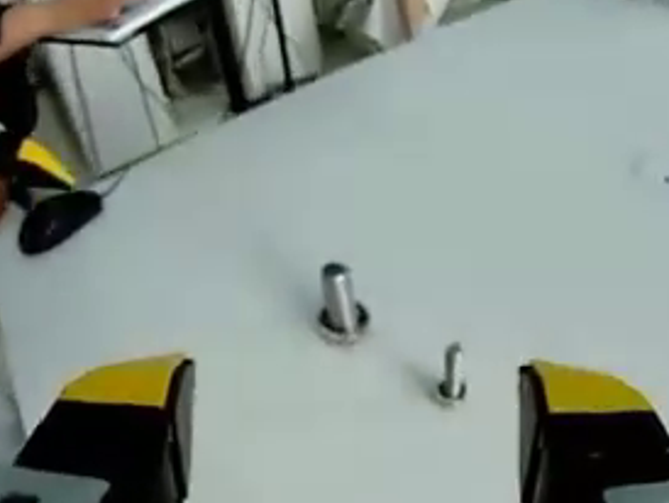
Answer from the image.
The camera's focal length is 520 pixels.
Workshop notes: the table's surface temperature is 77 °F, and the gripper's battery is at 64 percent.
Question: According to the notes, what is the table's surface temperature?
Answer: The notes give the table's surface temperature as 77 °F.

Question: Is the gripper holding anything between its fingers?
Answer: No, nothing is held.

Question: is the large bolt at 338,303 further away than 70 cm from cam
Answer: no

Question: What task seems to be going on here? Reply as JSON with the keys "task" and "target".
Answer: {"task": "approaching to pick up hardware", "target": "a metal bolt on the table"}

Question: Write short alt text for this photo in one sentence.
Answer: Two metal bolts stand upright on a pale tabletop between black and yellow gripper fingers.

Question: Which one is more in the foreground, the small bolt at 452,377 or point 79,289? Reply in plain English.
Answer: The small bolt at 452,377.

